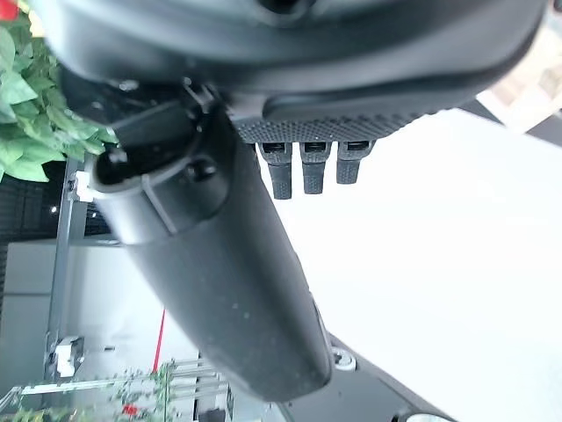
Pixel <293, 290> lies at roughly 3 inches from the camera.
A string stretched from pixel <273, 396> to pixel <283, 230> would measure 2 inches.
Out of pixel <90, 38> and pixel <273, 396>, the one further from the camera is pixel <273, 396>.
